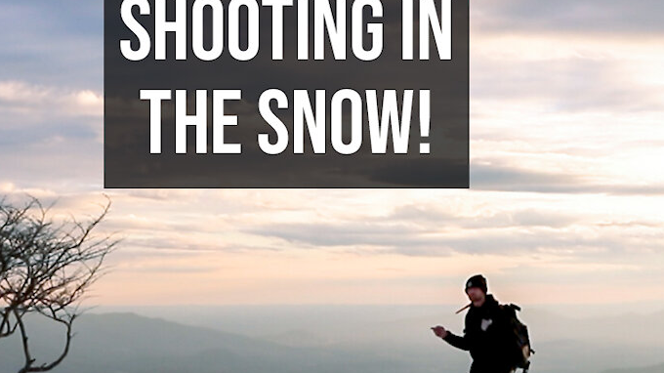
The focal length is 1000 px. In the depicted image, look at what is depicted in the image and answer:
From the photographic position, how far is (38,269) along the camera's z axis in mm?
26519

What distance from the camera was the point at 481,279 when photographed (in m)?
14.6

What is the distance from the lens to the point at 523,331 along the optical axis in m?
14.7

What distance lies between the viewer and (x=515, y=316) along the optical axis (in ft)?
47.9

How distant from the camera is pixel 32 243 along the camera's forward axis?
26.5 m

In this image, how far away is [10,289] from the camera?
26.0 metres

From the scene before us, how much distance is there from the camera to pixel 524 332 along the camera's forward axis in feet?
48.3

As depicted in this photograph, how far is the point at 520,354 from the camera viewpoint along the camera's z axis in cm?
1447

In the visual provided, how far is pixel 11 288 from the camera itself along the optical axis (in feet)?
85.3
